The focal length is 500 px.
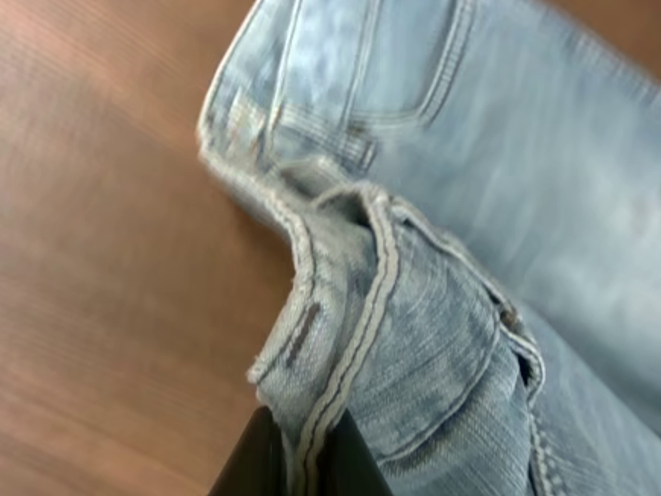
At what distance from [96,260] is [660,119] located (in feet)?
1.145

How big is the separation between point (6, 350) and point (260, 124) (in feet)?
0.512

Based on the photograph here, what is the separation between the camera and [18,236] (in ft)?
0.689

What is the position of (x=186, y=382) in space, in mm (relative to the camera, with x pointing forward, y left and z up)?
(234, 70, -65)

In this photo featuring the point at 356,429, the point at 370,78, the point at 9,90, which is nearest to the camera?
the point at 356,429

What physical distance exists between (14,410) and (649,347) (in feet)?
1.132

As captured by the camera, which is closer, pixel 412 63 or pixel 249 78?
pixel 249 78

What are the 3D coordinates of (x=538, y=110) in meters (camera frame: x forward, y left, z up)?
(0.295, -0.121, 0.080)

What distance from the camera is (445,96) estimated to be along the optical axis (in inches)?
10.79

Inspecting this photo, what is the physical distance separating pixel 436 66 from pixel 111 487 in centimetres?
26.9

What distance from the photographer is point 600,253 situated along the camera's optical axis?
0.300 m

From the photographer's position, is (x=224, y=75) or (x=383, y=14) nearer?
(x=224, y=75)

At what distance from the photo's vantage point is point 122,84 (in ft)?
0.738

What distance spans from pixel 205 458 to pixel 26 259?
126 millimetres

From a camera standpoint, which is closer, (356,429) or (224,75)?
(356,429)

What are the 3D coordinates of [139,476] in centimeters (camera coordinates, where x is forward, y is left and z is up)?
(22.7, 9.1, -10.9)

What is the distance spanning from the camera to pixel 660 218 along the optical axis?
1.043ft

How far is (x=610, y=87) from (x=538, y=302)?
144mm

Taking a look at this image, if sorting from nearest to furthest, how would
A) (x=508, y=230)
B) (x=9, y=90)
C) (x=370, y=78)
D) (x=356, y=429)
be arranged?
(x=356, y=429) < (x=9, y=90) < (x=370, y=78) < (x=508, y=230)

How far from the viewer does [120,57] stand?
0.738 ft

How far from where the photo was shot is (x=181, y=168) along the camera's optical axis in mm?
234

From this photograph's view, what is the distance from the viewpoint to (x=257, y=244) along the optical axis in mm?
246

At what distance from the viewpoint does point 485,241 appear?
27.9 cm
